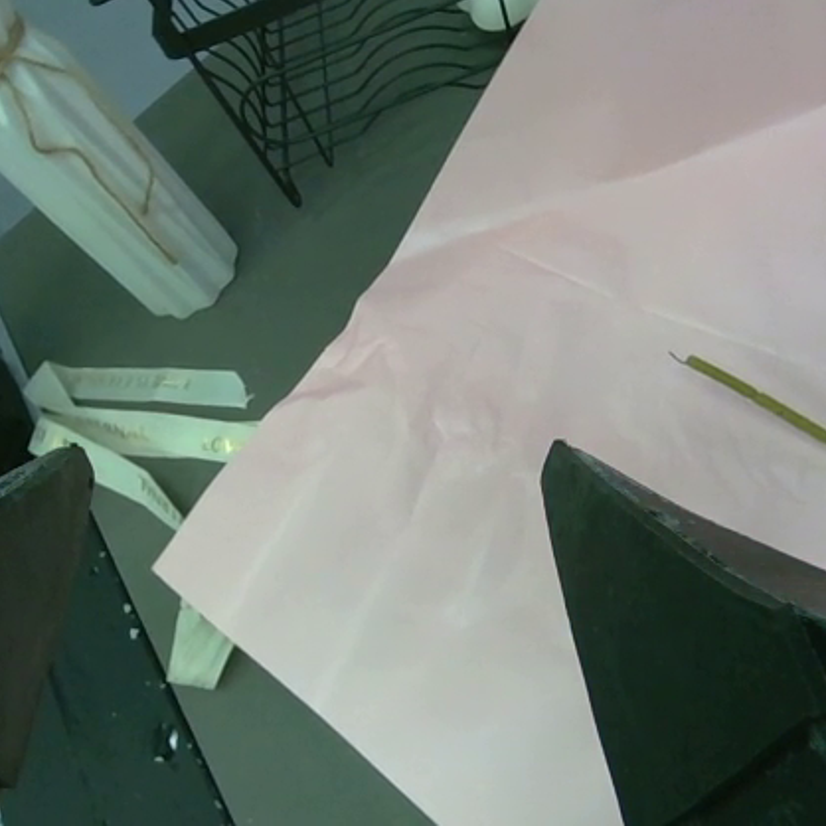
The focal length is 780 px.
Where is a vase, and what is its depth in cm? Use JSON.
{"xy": [22, 99], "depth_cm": 41.6}
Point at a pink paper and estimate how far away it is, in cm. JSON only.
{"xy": [712, 155], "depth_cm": 44.0}
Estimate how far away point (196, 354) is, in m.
0.543
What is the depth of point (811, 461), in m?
0.341
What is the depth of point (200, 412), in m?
0.515
